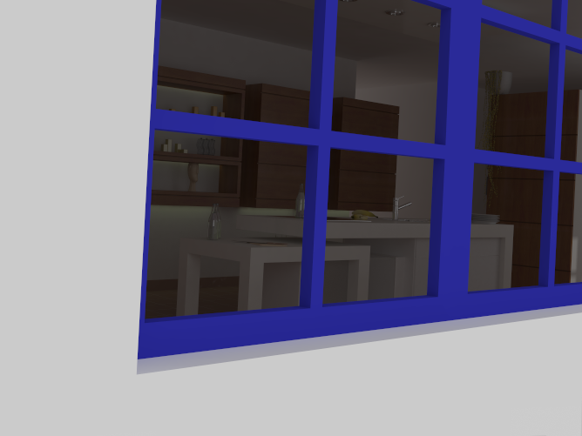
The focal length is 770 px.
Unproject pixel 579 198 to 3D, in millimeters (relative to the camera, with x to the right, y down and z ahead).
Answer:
(2556, -169, 6761)

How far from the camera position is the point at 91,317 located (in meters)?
1.08

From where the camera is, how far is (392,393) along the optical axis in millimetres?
1504

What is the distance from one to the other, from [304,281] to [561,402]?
86 centimetres

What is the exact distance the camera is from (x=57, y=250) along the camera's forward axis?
3.41ft

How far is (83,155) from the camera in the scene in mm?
1054

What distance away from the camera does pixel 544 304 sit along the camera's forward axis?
201cm

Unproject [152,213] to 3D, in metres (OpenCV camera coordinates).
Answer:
(-1.27, -0.04, 7.11)

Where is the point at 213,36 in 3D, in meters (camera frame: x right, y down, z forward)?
(-0.74, -1.75, 7.42)

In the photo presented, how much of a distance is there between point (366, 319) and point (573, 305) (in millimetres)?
819

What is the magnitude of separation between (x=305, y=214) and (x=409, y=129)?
9.08 m

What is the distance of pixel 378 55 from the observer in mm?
8284

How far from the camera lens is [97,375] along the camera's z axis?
3.57 ft

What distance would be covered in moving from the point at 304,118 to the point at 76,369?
268 inches

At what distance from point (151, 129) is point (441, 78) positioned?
765mm

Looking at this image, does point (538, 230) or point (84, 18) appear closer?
point (84, 18)

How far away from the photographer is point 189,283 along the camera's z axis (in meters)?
4.97

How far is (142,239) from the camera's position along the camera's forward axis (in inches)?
44.2

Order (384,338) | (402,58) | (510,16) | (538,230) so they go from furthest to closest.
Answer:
(402,58)
(538,230)
(510,16)
(384,338)

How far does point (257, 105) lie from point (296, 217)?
251cm

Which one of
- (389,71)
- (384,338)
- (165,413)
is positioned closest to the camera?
(165,413)

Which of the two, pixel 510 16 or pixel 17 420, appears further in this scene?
pixel 510 16

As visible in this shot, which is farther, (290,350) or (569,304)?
(569,304)
